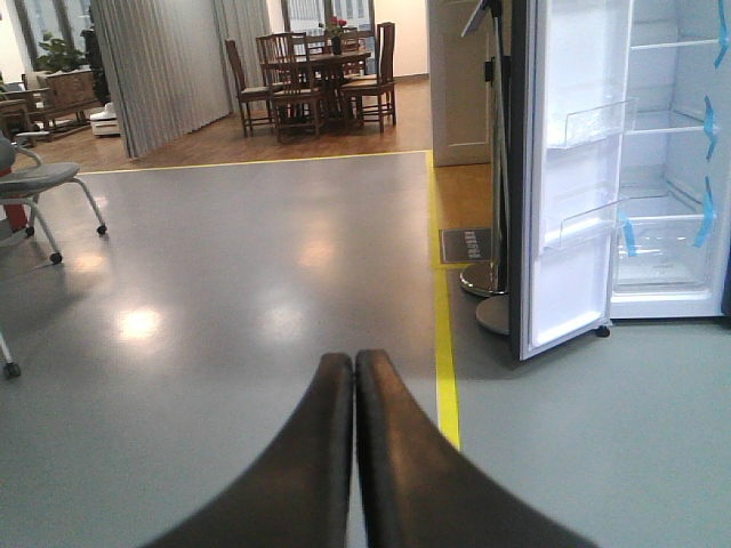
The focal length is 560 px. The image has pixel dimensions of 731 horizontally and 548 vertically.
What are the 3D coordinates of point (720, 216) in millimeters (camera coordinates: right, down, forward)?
(1136, -108, 1757)

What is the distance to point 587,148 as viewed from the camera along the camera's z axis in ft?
5.03

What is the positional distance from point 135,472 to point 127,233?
224.5cm

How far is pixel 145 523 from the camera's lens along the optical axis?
1.32 m

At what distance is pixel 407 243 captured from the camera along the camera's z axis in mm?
2785

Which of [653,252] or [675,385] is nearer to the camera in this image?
[675,385]

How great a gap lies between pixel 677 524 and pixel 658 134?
4.677 ft

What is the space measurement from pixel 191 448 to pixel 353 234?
5.378 feet

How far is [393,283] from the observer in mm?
2373

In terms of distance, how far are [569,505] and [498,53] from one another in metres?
1.23

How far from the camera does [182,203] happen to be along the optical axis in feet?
13.06

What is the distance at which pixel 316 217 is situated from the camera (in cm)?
335.0

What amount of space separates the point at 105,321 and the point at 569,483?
184.8 cm

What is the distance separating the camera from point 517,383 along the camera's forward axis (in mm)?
1653

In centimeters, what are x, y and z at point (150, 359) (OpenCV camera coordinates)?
(-71.5, 38.3, 201.1)

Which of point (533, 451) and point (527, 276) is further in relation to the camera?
point (527, 276)

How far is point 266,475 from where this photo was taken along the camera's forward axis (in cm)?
7.4

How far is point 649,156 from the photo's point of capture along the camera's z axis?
2116 millimetres

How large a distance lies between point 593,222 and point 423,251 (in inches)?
43.24

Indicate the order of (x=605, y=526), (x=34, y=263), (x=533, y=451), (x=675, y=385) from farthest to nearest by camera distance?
1. (x=34, y=263)
2. (x=675, y=385)
3. (x=533, y=451)
4. (x=605, y=526)

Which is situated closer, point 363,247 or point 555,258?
point 555,258

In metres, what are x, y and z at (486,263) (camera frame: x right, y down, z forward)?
(0.568, 0.051, 2.395)

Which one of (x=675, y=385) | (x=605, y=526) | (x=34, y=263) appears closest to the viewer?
(x=605, y=526)
